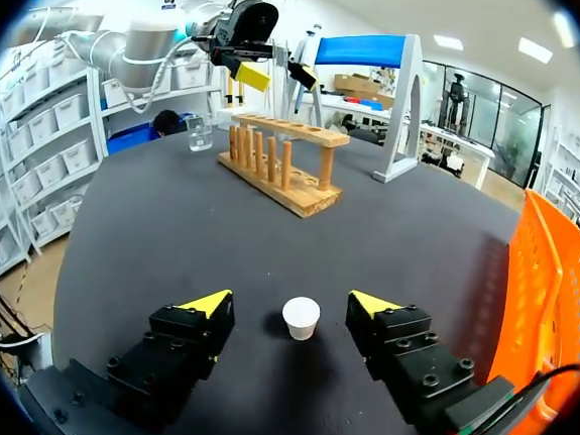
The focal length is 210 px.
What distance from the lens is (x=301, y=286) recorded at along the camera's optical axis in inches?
6.30

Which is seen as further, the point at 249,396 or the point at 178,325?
the point at 249,396

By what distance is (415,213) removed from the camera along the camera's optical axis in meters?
0.247

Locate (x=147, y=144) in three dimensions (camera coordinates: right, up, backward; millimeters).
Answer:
(-482, 246, -573)

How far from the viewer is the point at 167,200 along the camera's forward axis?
26.7 centimetres

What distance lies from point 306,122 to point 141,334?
322.8cm

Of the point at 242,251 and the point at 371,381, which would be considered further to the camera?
the point at 242,251

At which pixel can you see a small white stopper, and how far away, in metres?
(300,318), 0.109 metres

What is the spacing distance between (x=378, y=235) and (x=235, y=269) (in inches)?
5.79

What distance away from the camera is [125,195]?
280mm

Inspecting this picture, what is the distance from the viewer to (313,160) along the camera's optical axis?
0.394 metres

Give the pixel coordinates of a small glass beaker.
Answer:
[199, 133]

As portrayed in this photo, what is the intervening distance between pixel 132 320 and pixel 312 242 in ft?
0.580

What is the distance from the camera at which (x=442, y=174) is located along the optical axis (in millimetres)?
384

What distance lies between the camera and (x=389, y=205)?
10.30 inches

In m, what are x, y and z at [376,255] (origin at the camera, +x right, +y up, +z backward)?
(0.081, -0.036, -0.186)

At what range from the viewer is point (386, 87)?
12.771 ft

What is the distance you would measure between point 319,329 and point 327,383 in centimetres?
3.9

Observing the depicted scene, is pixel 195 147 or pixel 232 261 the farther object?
pixel 195 147
